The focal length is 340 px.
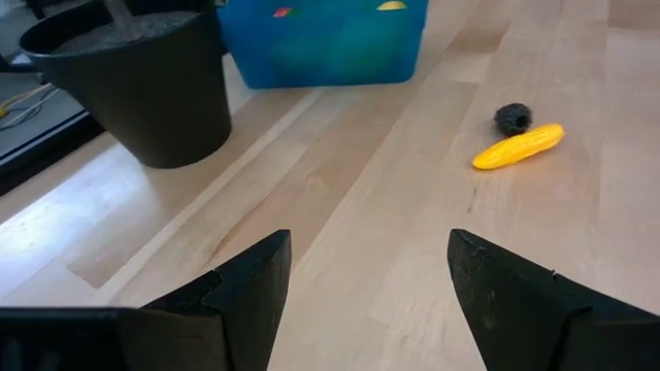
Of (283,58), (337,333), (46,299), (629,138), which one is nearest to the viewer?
(337,333)

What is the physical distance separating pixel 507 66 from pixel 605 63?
0.271ft

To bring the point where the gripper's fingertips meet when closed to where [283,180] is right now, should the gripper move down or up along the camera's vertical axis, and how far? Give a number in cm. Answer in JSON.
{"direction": "up", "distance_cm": 2.5}

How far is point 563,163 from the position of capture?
21.8 cm

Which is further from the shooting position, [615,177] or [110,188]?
[110,188]

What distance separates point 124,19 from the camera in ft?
0.708

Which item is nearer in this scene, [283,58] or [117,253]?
[117,253]

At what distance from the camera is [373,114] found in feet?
0.911

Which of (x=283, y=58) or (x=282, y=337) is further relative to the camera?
(x=283, y=58)

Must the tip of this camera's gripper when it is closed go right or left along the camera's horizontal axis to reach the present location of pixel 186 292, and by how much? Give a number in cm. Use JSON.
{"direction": "left", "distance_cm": 3.9}

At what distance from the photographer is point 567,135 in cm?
23.6

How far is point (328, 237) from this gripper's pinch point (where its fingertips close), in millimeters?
88

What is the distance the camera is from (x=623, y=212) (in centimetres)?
18.7

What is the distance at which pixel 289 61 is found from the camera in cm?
30.1

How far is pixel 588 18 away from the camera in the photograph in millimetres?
367

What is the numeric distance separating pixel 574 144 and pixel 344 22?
19.4 cm

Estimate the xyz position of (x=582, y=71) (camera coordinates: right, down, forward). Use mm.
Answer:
(221, -104, 293)

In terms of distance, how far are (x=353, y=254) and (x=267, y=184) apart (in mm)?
83

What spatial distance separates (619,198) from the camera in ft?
0.636

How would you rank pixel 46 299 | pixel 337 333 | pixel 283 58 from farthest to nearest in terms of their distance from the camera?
pixel 283 58 → pixel 46 299 → pixel 337 333

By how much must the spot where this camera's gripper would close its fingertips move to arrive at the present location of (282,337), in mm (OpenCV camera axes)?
(-34, 52, 49)

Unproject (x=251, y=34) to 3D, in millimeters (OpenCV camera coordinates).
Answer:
(-70, -132, 284)

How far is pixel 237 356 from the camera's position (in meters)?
0.065

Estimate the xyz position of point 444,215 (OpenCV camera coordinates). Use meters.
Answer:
(0.067, 0.016, 0.198)

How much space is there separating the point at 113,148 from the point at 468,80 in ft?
1.039

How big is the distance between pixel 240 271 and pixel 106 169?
250 millimetres

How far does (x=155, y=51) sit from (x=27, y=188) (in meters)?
0.171
